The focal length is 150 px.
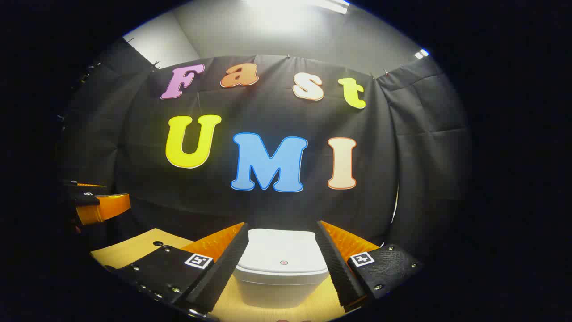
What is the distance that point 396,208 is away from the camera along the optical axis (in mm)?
643

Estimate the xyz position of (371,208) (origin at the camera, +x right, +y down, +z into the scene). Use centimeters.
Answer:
(50.5, 28.9, 68.9)

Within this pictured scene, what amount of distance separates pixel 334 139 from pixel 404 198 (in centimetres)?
59.6

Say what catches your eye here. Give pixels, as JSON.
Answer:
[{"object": "garbage bin", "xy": [281, 266]}, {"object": "pale wooden desktop", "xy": [134, 248]}]

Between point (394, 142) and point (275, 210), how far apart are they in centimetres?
83.9

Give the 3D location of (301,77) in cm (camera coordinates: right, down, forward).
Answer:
(9.3, -56.1, 66.0)

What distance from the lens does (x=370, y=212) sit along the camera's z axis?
0.69 m

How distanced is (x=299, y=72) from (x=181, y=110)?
2.236ft

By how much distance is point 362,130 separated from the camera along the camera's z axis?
71.7 cm

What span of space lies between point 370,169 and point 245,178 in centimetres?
67.1

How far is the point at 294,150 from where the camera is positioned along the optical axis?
25.65 inches

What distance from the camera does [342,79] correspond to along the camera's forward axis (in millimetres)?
694

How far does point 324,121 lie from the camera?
0.69 meters

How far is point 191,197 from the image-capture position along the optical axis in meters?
0.57

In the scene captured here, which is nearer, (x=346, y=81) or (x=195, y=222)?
(x=195, y=222)

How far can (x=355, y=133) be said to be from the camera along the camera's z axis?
71.1cm
